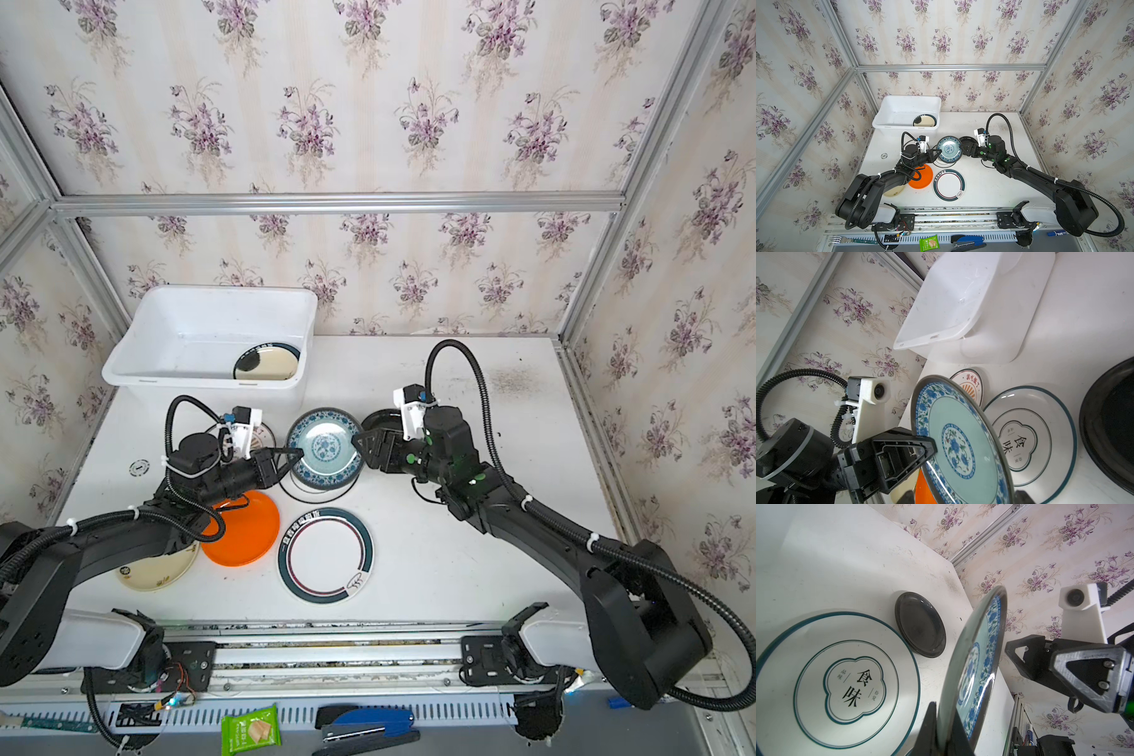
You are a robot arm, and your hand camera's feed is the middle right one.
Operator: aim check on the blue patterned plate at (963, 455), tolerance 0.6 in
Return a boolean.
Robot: false
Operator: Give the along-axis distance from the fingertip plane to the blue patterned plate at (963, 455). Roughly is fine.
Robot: About 7 cm, forward only.
